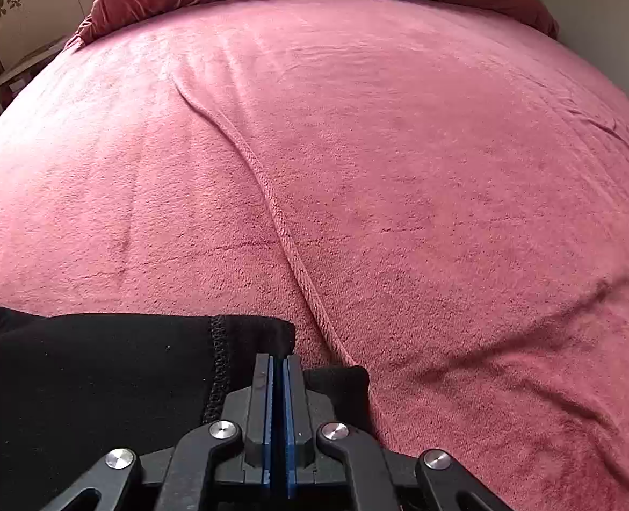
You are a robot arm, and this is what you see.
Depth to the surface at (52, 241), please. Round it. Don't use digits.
Seven inches.

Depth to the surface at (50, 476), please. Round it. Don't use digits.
Four inches.

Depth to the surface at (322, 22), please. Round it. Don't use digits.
Eighteen inches.

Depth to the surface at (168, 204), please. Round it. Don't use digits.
Eight inches.

